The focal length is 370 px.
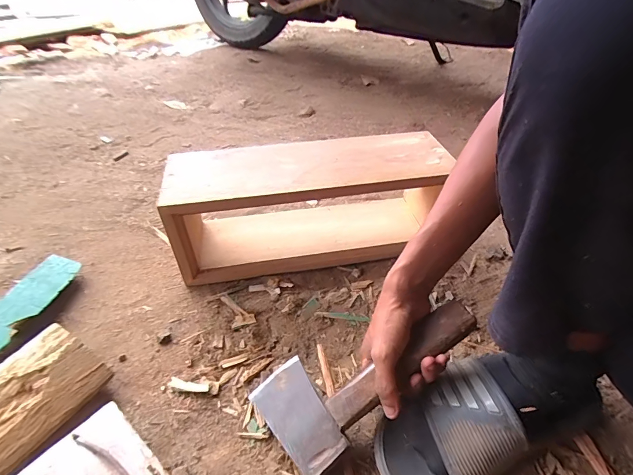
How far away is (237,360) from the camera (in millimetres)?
451

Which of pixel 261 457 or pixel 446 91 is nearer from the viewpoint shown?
pixel 261 457

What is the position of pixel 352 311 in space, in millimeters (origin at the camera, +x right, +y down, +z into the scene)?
(51, 105, 516)

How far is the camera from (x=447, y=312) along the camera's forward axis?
383 mm

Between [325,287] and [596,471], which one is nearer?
[596,471]

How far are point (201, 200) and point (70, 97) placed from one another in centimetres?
77.3

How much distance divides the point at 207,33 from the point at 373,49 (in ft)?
2.31

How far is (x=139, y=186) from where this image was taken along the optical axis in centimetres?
70.3

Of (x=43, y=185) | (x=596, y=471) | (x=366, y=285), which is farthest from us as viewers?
(x=43, y=185)

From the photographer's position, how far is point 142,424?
39.5 centimetres

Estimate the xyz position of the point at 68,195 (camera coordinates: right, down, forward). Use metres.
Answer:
(-0.454, -0.077, 0.670)

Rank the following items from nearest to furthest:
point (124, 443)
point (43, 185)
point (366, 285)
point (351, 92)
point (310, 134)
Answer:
point (124, 443), point (366, 285), point (43, 185), point (310, 134), point (351, 92)

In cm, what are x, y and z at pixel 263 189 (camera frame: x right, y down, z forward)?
(-6.7, -6.1, 46.0)

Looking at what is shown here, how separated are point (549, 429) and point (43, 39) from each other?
1651 millimetres

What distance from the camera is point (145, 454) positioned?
12.60 inches

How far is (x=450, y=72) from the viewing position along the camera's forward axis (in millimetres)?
1266

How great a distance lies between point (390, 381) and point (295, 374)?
10.9 cm

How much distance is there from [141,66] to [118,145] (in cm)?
52.5

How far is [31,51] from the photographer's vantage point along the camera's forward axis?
1.16 metres

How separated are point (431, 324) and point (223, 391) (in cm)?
24.6

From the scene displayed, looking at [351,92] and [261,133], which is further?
[351,92]

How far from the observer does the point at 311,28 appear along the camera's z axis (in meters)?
1.53

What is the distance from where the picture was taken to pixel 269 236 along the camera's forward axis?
1.902 ft
